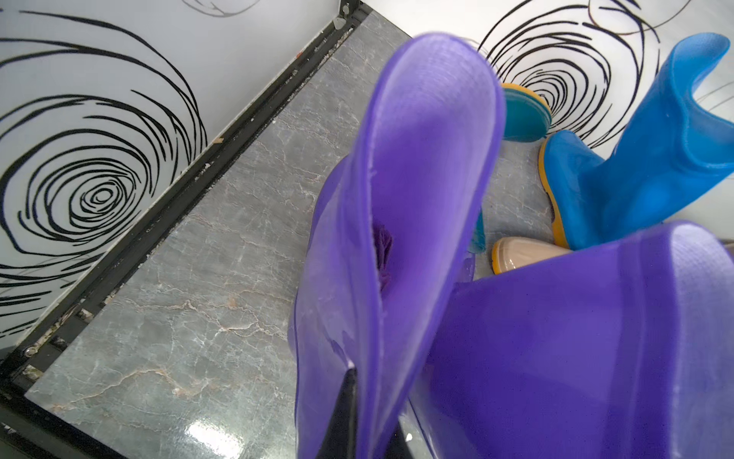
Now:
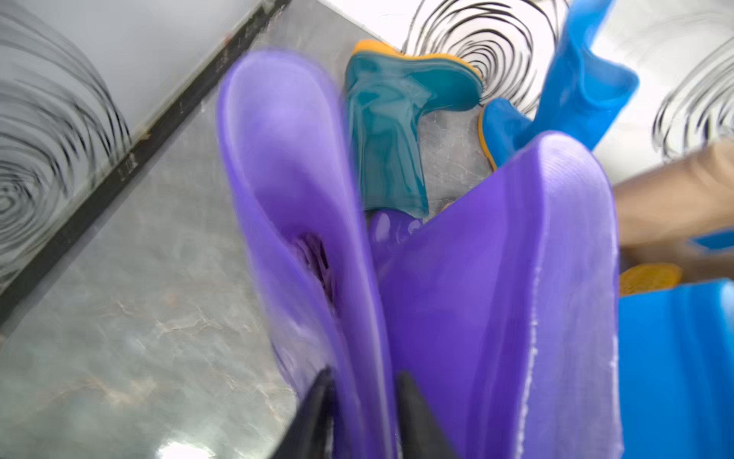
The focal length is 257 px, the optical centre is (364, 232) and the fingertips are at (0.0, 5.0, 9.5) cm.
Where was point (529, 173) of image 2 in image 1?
[655, 262]
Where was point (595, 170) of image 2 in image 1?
[724, 266]
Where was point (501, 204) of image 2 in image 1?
[613, 283]
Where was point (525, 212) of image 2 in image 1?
[649, 303]
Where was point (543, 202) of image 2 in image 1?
[676, 303]
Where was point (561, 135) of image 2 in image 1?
[692, 224]
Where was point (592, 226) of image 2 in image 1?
[718, 329]
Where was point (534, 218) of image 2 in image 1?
[664, 317]
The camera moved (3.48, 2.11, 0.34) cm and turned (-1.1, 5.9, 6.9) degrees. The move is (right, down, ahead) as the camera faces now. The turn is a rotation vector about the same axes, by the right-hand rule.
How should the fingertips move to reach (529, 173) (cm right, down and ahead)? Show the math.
In image 1: (655, 262)
Lens distortion: small
With the camera's turn undone = (655, 262) rotated by (1.1, -5.9, -6.9) degrees = (602, 224)
Parallax in x = 602 - 529 = 73 px
Pixels from centre = 602 - 364 = 238 px
Depth = (focal length * move right - pixels from centre * move ahead) / parallax = (257 * 3.48 - 238 * 0.34) / 73 = (894.36 - 80.92) / 73 = 813.44 / 73 = 11.1 cm
Right of the camera ≈ 7.1 cm
Down from the camera ≈ -2.4 cm
Offset = (right, down, depth) - fingertips = (7.1, -2.4, 11.1) - (0.0, 5.0, 9.5) = (7.1, -7.4, 1.6) cm
If I closed now, would that point be between the fingertips? no
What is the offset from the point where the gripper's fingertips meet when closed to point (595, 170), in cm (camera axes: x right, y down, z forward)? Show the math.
In image 1: (724, 266)
Lens distortion: small
With the camera's turn undone = (724, 266) rotated by (1.1, -5.9, -6.9) degrees = (656, 221)
Parallax in x = 656 - 595 = 61 px
Pixels from centre = 656 - 364 = 292 px
Depth = (focal length * move right - pixels from centre * move ahead) / parallax = (257 * 3.48 - 292 * 0.34) / 61 = (894.36 - 99.28) / 61 = 795.08 / 61 = 13.0 cm
Right of the camera ≈ 11.7 cm
Down from the camera ≈ -2.9 cm
Offset = (right, down, depth) - fingertips = (11.7, -2.9, 13.0) - (0.0, 5.0, 9.5) = (11.7, -7.9, 3.5) cm
If I closed now, would that point be between the fingertips? no
